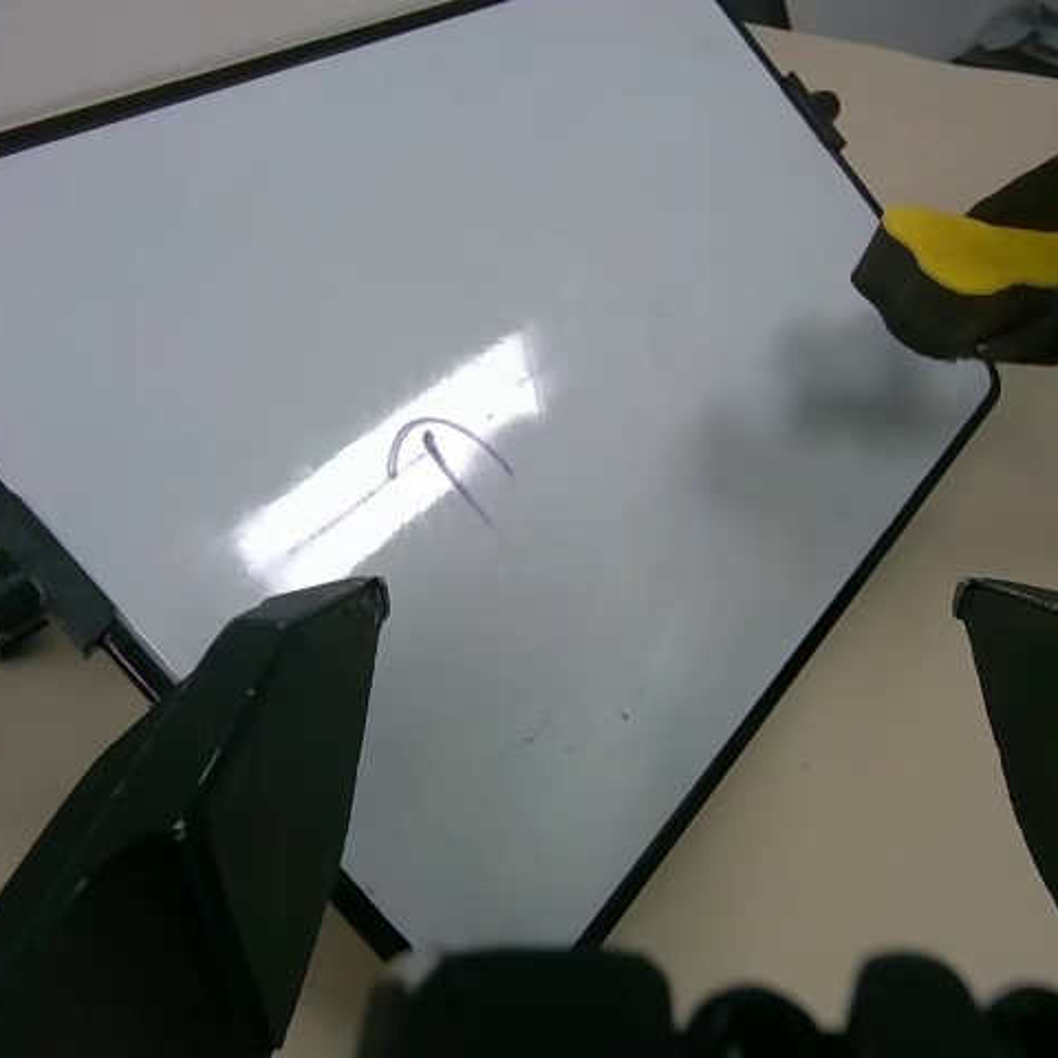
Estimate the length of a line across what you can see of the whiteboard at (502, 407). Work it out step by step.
Physical span ≈ 19.2 cm
Endpoints: (224, 90), (760, 701)
Apparent span = sqrt((760 - 224)^2 + (701 - 90)^2) = 813 px
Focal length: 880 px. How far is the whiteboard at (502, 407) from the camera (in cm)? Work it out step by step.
Depth = focal length * physical span / apparent span = 880 * 19.2 / 813 = 20.8 cm
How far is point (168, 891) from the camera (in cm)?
6.0
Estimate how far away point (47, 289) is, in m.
0.163
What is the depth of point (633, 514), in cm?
21.6
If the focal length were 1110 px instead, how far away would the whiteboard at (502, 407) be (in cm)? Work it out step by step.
Depth = focal length * physical span / apparent span = 1110 * 19.2 / 813 = 26.2 cm
